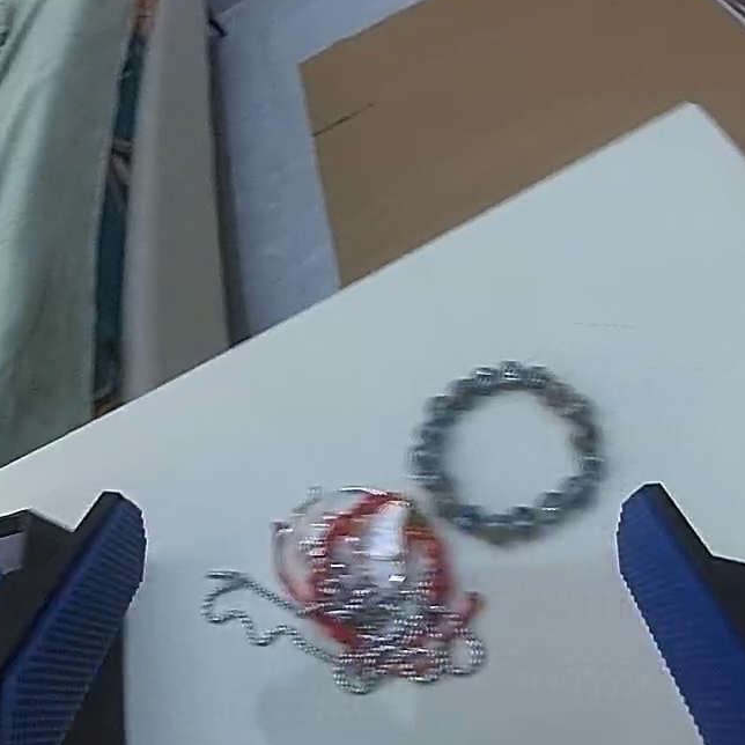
**Is the jewelry at (524, 523) more than 10 cm in width?
[A] No [B] Yes**
[A]

**Report the depth value at the jewelry at (524, 523).
[A] 13 cm [B] 22 cm**
[B]

